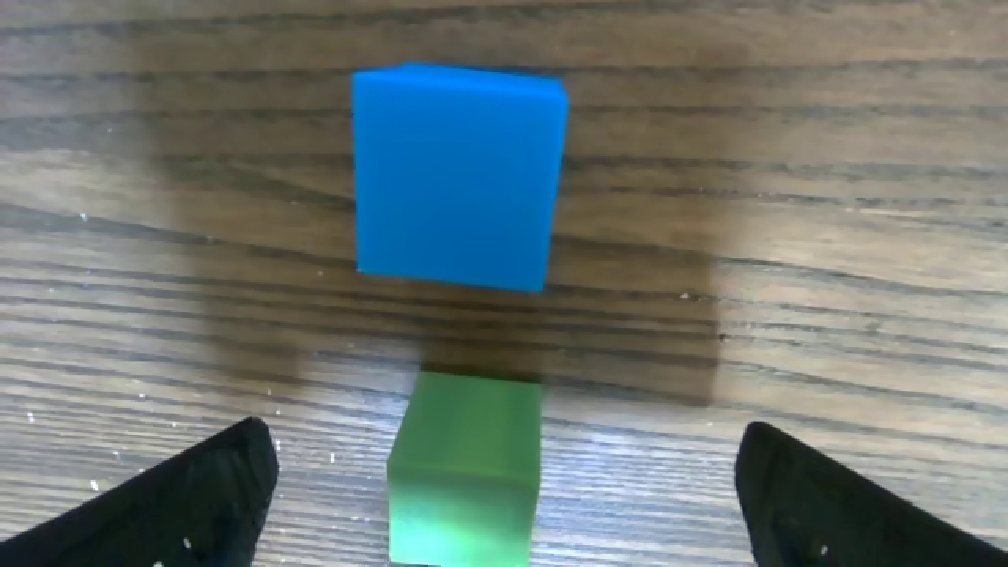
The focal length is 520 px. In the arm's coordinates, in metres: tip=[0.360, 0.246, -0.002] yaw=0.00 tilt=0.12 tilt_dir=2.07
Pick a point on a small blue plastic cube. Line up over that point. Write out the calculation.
Small blue plastic cube: at (459, 175)
Going straight down, the gripper lands at: (503, 447)
Offset right in the picture ~ -0.006 m
Offset up in the picture ~ 0.054 m
Picture right, in the arm's axes = (cos(yaw), sin(yaw)) = (cos(0.00), sin(0.00)) = (1.000, 0.000)
Picture up, in the arm's axes = (-sin(yaw), cos(yaw)) = (0.000, 1.000)
Move = offset right * picture right + offset up * picture up = -0.006 * (1.000, 0.000) + 0.054 * (0.000, 1.000) = (-0.006, 0.054) m
Goal = tip + move = (0.360, 0.246) + (-0.006, 0.054) = (0.354, 0.300) m
Length of the move = sqrt((-0.006)**2 + 0.054**2) = 0.054 m
Already lined up (within 0.02 m)? 0.054 >= 0.02, so no
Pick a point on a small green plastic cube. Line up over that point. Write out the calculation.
Small green plastic cube: at (468, 463)
Going straight down, the gripper lands at: (503, 447)
Offset right in the picture ~ -0.006 m
Offset up in the picture ~ 0.004 m
Picture right, in the arm's axes = (cos(yaw), sin(yaw)) = (cos(0.00), sin(0.00)) = (1.000, 0.000)
Picture up, in the arm's axes = (-sin(yaw), cos(yaw)) = (0.000, 1.000)
Move = offset right * picture right + offset up * picture up = -0.006 * (1.000, 0.000) + 0.004 * (0.000, 1.000) = (-0.006, 0.004) m
Goal = tip + move = (0.360, 0.246) + (-0.006, 0.004) = (0.354, 0.250) m
Length of the move = sqrt((-0.006)**2 + 0.004**2) = 0.007 m
Already lined up (within 0.02 m)? 0.007 < 0.02, so yes
